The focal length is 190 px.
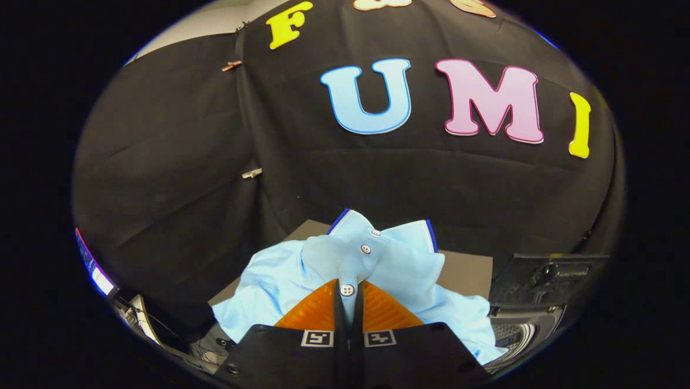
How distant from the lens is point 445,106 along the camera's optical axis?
507 mm

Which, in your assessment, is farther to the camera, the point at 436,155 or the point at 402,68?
the point at 436,155

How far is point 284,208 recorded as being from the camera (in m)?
1.035

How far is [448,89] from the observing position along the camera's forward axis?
0.466 meters

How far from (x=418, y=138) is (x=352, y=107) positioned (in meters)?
0.272

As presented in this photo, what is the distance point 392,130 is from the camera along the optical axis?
2.085ft

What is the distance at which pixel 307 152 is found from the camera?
0.833 meters

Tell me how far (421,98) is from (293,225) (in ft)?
3.204

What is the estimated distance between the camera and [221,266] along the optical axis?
2.608 feet

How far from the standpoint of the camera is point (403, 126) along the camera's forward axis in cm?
61.1

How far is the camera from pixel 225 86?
0.664 metres

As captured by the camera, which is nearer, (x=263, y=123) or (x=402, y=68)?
(x=402, y=68)

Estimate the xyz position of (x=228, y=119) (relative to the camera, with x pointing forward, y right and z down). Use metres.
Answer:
(0.732, -0.563, -0.414)

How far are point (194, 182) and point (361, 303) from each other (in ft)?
2.898

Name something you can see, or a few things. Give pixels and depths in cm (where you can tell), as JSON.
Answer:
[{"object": "light-blue polo shirt", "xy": [382, 268]}, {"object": "desk", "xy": [470, 270], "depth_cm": 21.8}, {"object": "washing machine", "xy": [520, 332]}]

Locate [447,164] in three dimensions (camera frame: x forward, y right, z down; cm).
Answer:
(61.4, 36.8, -12.5)

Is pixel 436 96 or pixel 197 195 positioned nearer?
pixel 436 96

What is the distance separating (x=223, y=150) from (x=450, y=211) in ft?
3.455
